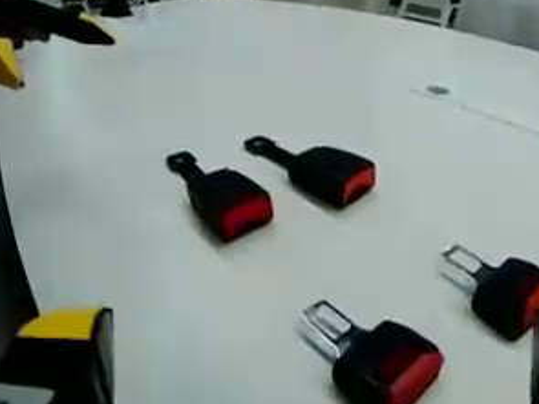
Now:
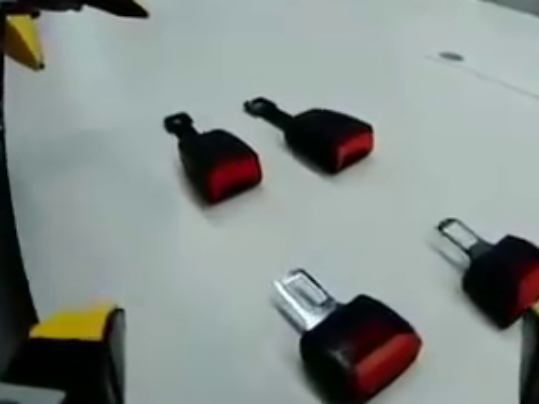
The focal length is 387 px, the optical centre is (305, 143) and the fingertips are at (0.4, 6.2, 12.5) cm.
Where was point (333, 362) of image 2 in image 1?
[367, 384]
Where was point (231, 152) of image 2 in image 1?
[242, 192]
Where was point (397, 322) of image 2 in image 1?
[421, 343]
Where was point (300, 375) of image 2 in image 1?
[334, 399]
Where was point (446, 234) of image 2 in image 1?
[452, 261]
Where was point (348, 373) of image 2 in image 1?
[383, 393]
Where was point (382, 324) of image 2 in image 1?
[408, 346]
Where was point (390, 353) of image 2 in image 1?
[417, 372]
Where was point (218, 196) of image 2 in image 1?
[232, 235]
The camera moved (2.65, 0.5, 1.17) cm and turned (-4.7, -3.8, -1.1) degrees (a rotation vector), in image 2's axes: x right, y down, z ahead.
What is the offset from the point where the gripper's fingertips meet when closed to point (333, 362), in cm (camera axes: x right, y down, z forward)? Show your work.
Same point in image 1: (367, 384)
Lens distortion: too large to triangulate
Depth by eye ≈ 15.7 cm
Right of the camera ≈ 1.3 cm
Down from the camera ≈ 10.1 cm
Offset = (right, down, depth) - fingertips = (1.3, 10.1, 15.7) - (0.4, 6.2, 12.5) = (0.9, 3.9, 3.2) cm
Would closing now pinch that exact spot? no
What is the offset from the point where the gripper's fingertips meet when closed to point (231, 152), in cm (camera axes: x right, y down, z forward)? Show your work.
Same point in image 1: (242, 192)
Lens distortion: small
Without the rotation = (242, 192) rotated by (4.7, 3.8, 1.1) degrees = (268, 159)
Parallax in x = 268 - 231 = 37 px
Pixels from centre = 268 - 305 = -37 px
Depth = (focal length * move right - pixels from centre * move ahead) / parallax = (387 * 2.65 - (-37) * 1.17) / 37 = (1025.55 - (-43.29)) / 37 = 1068.84 / 37 = 28.9 cm
Right of the camera ≈ -5.7 cm
Down from the camera ≈ 0.7 cm
Offset = (right, down, depth) - fingertips = (-5.7, 0.7, 28.9) - (0.4, 6.2, 12.5) = (-6.1, -5.5, 16.4) cm
Would closing now pinch that exact spot? no
